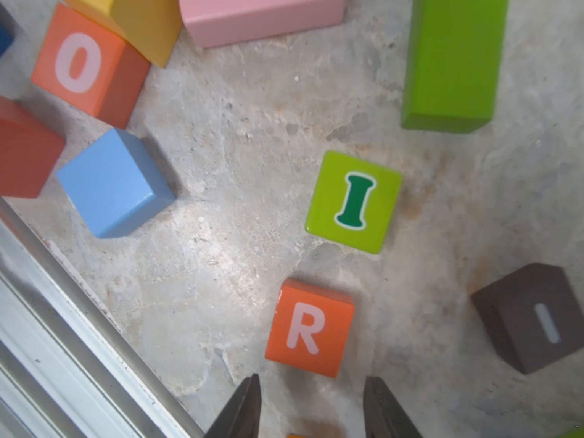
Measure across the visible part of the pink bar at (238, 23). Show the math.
Real size ≈ 5.9 cm
Endpoints: (184, 23), (337, 23)
Size in the image = 337 - 184 = 153 px
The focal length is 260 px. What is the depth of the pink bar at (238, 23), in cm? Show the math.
Distance from the camera = focal length · real size / size in the image = 260 · 5.9 / 153 = 10.0 cm
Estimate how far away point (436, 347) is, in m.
0.115
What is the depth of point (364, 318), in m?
0.116
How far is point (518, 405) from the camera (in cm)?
11.4
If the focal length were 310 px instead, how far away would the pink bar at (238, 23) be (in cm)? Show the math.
Distance from the camera = focal length · real size / size in the image = 310 · 5.9 / 153 = 12.0 cm
